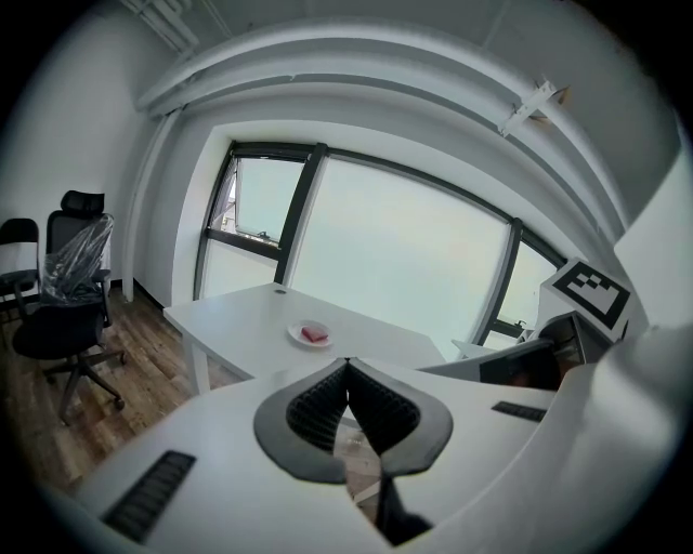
From the surface at (x=213, y=274), how far is the surface at (x=406, y=147)?
(A) 36.5 inches
(B) 73.3 inches
Answer:
B
Where along the depth axis is the surface at (x=280, y=254), counting from the camera?
(A) 63.7 inches
(B) 44.5 inches
Answer:
B
i need the depth for the surface at (x=213, y=274)
(A) 177.0 inches
(B) 95.3 inches
(C) 328.6 inches
(D) 51.3 inches
Answer:
D
